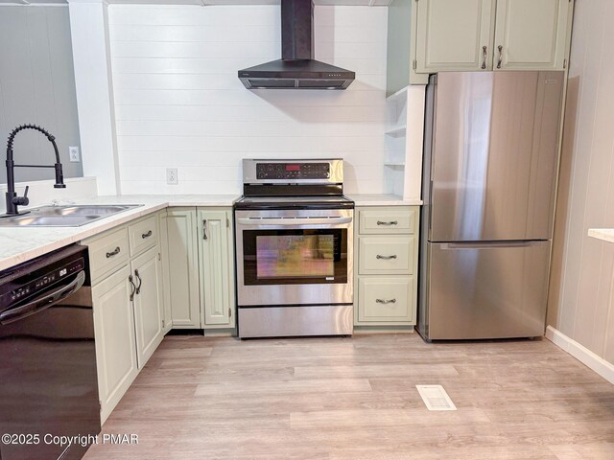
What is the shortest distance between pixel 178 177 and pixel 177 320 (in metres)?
1.07

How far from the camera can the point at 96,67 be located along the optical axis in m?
2.98

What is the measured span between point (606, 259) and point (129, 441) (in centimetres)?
249

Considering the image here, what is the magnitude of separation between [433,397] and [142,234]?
1.70m

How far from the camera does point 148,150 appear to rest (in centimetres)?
318

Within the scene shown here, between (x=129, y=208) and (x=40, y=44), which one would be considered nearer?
(x=129, y=208)

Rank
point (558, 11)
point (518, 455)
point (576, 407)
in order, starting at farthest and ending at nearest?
point (558, 11), point (576, 407), point (518, 455)

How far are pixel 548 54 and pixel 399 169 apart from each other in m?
1.10

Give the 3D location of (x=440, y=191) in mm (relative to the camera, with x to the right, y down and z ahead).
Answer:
(800, -232, 2576)

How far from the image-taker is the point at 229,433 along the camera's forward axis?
185cm

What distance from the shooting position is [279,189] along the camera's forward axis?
3125 millimetres

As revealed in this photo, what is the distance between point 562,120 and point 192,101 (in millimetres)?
2440

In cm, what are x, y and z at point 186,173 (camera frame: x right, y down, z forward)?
(-90, -42, 322)

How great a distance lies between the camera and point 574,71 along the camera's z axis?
2.55 meters

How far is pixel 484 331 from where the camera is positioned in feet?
8.91

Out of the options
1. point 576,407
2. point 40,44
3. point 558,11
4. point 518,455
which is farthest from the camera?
point 40,44

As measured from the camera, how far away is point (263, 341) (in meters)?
2.79

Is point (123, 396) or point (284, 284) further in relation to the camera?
point (284, 284)

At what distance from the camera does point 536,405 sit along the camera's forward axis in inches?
80.6

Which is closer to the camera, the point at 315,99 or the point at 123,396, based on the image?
the point at 123,396

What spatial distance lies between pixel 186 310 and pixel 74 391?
4.09 ft

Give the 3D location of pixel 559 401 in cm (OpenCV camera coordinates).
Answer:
(122, 83, 209)

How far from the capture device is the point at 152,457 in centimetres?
170
